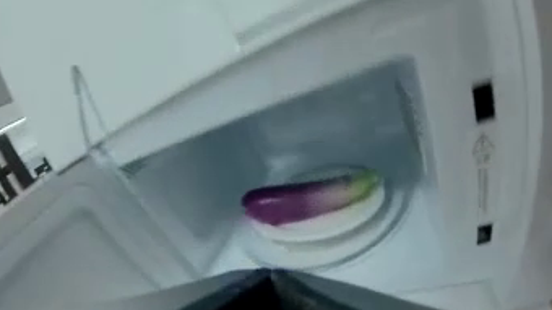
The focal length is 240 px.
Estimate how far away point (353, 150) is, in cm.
38.1
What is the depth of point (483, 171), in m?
0.12
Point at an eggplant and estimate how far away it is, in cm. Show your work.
Location: (291, 202)
Opposite edges: (245, 210), (376, 187)
Size in the image = √((376 − 245)² + (210 − 187)²) = 133 px
True size ≈ 16.0 cm
Depth = focal length × true size ÷ size in the image = 240 × 16.0 ÷ 133 = 28.9 cm
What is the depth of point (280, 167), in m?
0.46
